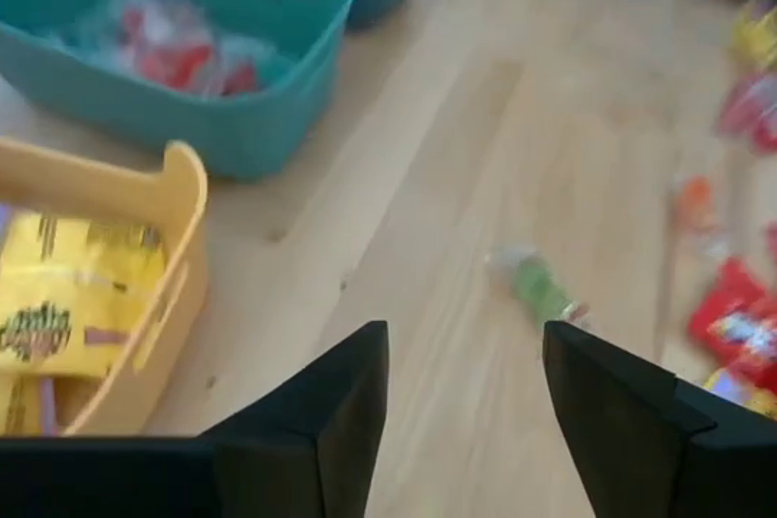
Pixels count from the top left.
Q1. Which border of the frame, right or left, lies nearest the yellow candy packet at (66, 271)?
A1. left

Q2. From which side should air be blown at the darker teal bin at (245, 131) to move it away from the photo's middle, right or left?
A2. right

